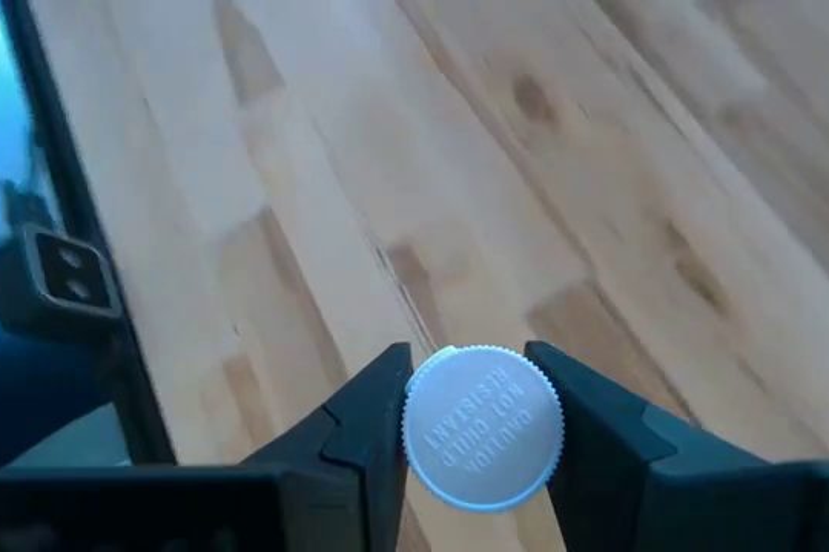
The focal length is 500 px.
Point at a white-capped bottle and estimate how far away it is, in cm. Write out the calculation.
Location: (482, 427)
Edge pixels: (482, 345), (482, 511)
Span in pixels = 511 - 345 = 166 px
Actual span ≈ 2.7 cm
Depth = focal length * actual span / span in pixels = 500 * 2.7 / 166 = 8.1 cm
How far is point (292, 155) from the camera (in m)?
0.285
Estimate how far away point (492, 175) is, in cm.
26.7
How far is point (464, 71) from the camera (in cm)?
28.7
